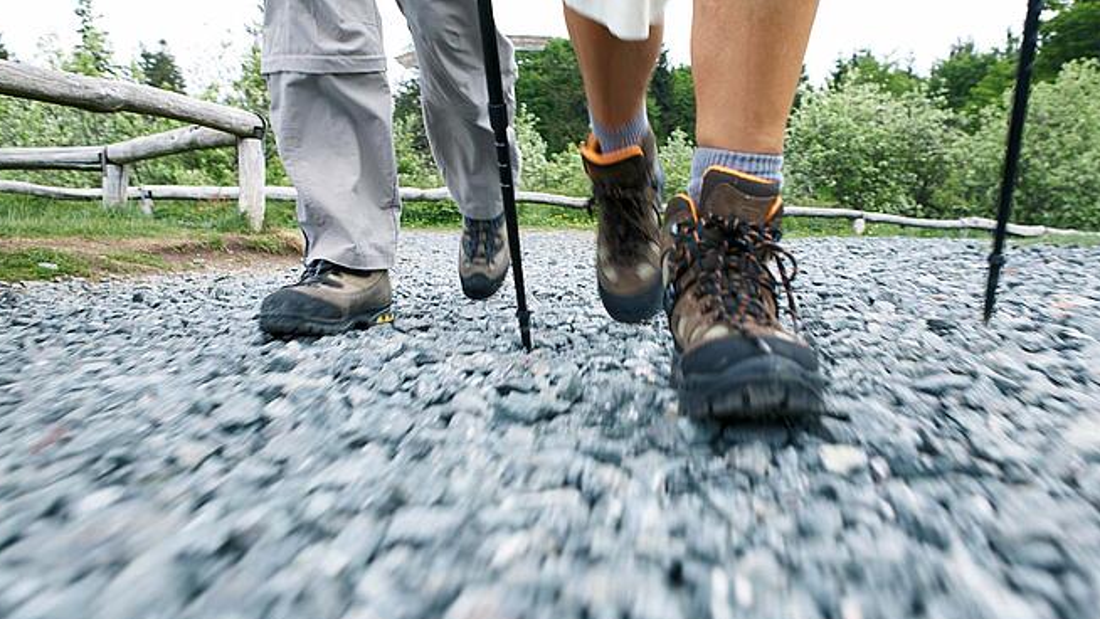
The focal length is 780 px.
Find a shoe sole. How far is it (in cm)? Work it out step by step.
Position in the image: (750, 391)
Edges: (676, 392), (823, 389)
Apparent size = √((823 - 676)² + (392 - 389)²) = 147 px
True size ≈ 10.5 cm
Depth = focal length · true size / apparent size = 780 · 10.5 / 147 = 55.7 cm
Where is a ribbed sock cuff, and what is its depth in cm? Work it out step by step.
Position in the image: (735, 164)
Edges: (692, 170), (784, 162)
Apparent size = √((784 - 692)² + (170 - 162)²) = 92 px
True size ≈ 8.0 cm
Depth = focal length · true size / apparent size = 780 · 8.0 / 92 = 67.8 cm
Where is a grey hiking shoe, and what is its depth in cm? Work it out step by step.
Position in the image: (734, 305)
Edges: (710, 170), (754, 416)
Apparent size = √((754 - 710)² + (416 - 170)²) = 250 px
True size ≈ 20.2 cm
Depth = focal length · true size / apparent size = 780 · 20.2 / 250 = 63.0 cm
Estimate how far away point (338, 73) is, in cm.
98.8
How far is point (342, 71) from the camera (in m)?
0.990
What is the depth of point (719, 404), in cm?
56.7
